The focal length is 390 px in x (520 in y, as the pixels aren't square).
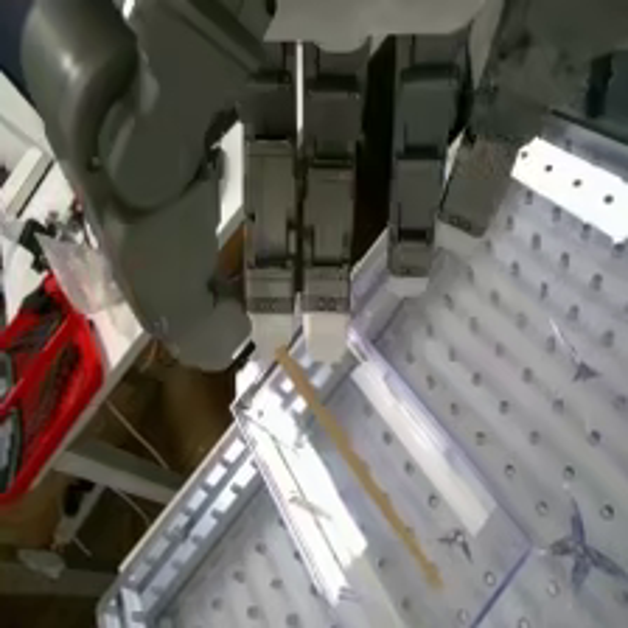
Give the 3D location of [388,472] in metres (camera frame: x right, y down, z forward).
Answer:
(0.056, 0.096, 0.306)

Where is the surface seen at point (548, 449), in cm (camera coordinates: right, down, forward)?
(16.0, 7.2, 26.5)

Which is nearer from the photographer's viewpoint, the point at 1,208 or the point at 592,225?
the point at 592,225

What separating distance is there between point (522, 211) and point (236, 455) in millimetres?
312

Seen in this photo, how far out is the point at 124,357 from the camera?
1.943 ft

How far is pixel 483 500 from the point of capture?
10.62 inches

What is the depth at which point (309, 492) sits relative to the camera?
1.074 feet

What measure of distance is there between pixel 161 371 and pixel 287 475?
1.378 metres

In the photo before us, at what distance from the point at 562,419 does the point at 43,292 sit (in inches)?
32.06

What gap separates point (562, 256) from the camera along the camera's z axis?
30.9 centimetres

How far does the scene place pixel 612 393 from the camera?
26.0 centimetres

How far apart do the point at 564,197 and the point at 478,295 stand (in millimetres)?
97

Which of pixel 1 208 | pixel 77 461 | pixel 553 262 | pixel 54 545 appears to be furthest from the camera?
pixel 54 545

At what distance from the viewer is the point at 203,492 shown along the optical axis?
370mm

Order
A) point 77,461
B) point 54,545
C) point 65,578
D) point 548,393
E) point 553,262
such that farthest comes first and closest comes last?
point 54,545 > point 65,578 > point 77,461 > point 553,262 > point 548,393

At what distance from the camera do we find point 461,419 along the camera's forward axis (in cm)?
29.8

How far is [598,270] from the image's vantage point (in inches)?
11.53

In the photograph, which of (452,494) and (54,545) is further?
(54,545)

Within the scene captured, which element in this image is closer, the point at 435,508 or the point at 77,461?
the point at 435,508

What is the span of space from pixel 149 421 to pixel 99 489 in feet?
0.785

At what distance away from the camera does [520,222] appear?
0.335 m

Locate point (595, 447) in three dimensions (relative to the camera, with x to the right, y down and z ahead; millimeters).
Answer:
(185, 68, 254)

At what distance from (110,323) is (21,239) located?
0.349 metres
